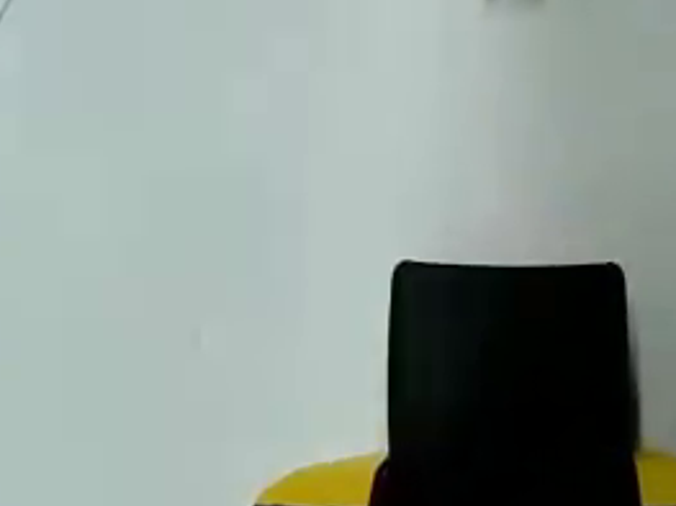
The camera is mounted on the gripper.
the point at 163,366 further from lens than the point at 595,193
Yes.

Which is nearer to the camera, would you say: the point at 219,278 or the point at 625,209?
The point at 625,209.

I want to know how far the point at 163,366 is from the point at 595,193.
Roughly 14 centimeters.

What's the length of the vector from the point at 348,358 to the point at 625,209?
Roughly 9 centimeters.

